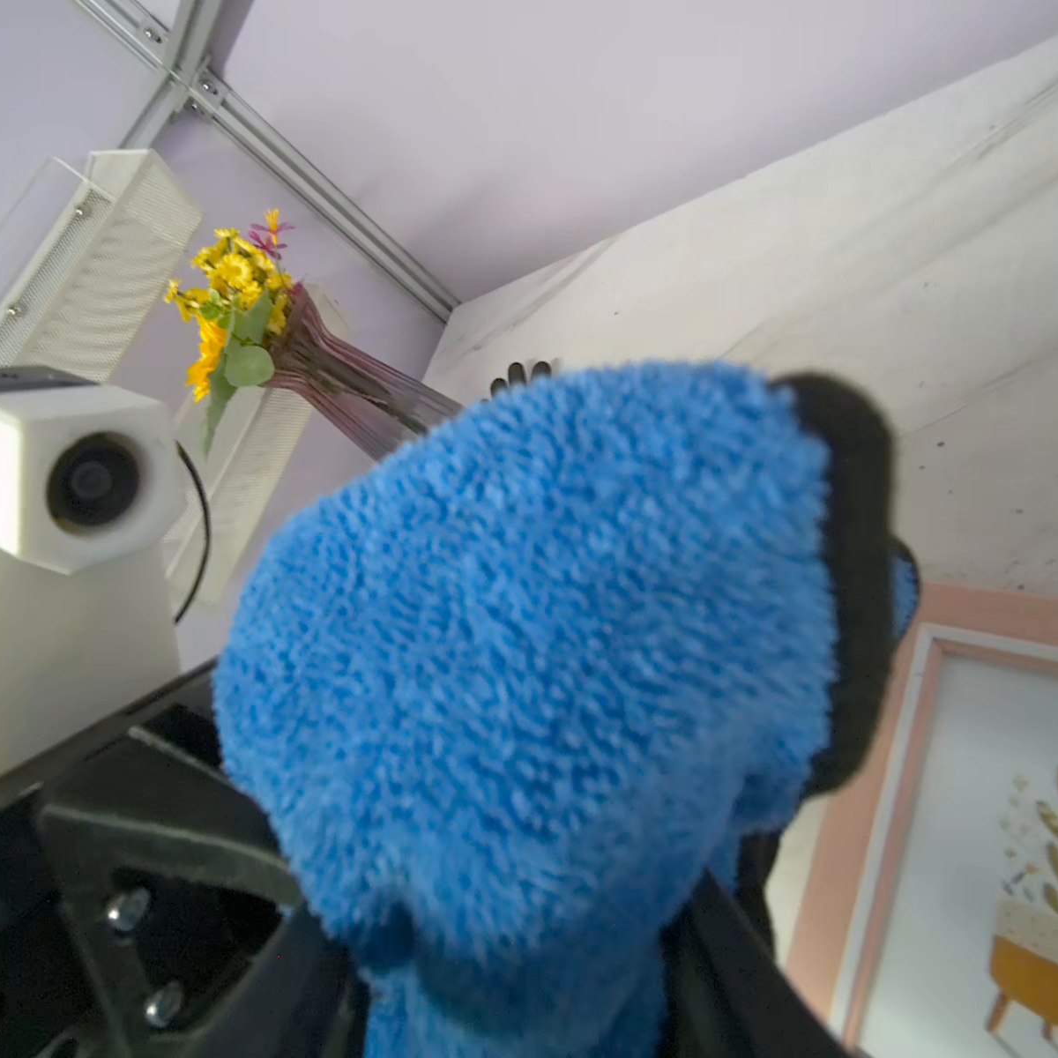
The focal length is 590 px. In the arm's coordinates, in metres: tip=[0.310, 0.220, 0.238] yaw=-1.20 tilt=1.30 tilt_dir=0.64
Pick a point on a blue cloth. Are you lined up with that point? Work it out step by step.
Blue cloth: at (484, 681)
Where the gripper would land, going straight down: (944, 991)
Gap right in the picture ≈ 0.031 m (as if seen from straight overhead; perspective puts the point's pixel left of the landing spot)
Gap up in the picture ≈ 0.005 m
Picture right, in the arm's axes = (cos(yaw), sin(yaw)) = (cos(-1.20), sin(-1.20)) = (0.362, -0.932)
Picture up, in the arm's axes = (-sin(yaw), cos(yaw)) = (0.932, 0.362)
Move = gap right × picture right + gap up × picture up = 0.031 × (0.362, -0.932) + 0.005 × (0.932, 0.362) = (0.016, -0.027) m
Target = tip + move = (0.310, 0.220) + (0.016, -0.027) = (0.326, 0.193) m
Distance to move = √(0.016² + (-0.027)²) = 0.031 m
Lined up (within 0.02 m)? 0.031 ≥ 0.02, so no
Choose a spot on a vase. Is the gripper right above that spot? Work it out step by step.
Vase: at (1054, 967)
Where the gripper would land, going straight down: (944, 991)
Gap right in the picture ≈ 0.035 m
Gap up in the picture ≈ 0.004 m
Picture right, in the arm's axes = (cos(yaw), sin(yaw)) = (cos(-1.20), sin(-1.20)) = (0.362, -0.932)
Picture up, in the arm's axes = (-sin(yaw), cos(yaw)) = (0.932, 0.362)
Move = gap right × picture right + gap up × picture up = 0.035 × (0.362, -0.932) + 0.004 × (0.932, 0.362) = (0.016, -0.031) m
Target = tip + move = (0.310, 0.220) + (0.016, -0.031) = (0.326, 0.189) m
Distance to move = √(0.016² + (-0.031)²) = 0.035 m
Lined up (within 0.02 m)? 0.035 ≥ 0.02, so no
